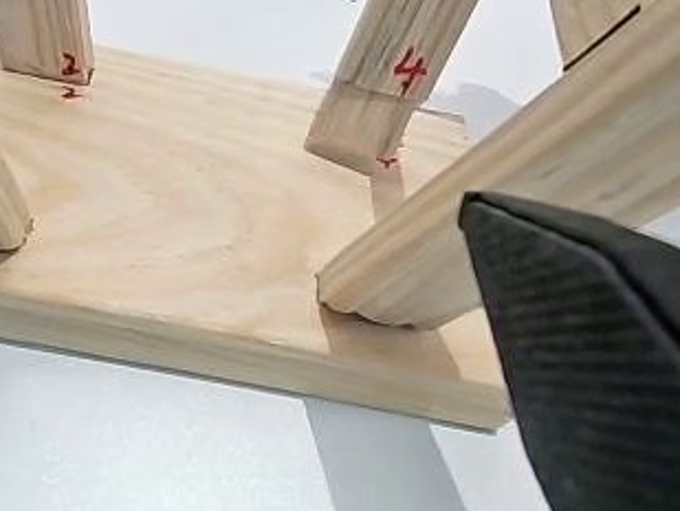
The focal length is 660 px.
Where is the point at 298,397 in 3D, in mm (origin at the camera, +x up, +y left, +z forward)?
(-46, 14, 225)

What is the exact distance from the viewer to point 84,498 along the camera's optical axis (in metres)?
0.184

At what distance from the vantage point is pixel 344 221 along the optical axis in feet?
0.747

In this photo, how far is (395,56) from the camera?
24.5 cm

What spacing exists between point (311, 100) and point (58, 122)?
4.03 inches

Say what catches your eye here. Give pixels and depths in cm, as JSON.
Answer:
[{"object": "board", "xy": [174, 216], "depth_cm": 20.9}]

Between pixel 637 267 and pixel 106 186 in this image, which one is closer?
pixel 637 267

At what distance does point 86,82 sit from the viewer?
259 mm

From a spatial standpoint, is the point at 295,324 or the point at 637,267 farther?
the point at 295,324

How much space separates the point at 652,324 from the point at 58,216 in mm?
184

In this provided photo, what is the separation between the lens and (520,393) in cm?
9.3

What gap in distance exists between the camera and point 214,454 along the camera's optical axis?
0.667 feet

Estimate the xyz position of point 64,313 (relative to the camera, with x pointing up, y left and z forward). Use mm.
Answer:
(-18, 84, 195)

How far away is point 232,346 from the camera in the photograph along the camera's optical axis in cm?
20.8

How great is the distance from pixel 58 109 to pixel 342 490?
171 mm

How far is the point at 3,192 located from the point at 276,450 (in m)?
0.113

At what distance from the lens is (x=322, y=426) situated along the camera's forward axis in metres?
0.222

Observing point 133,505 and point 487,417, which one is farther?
point 487,417
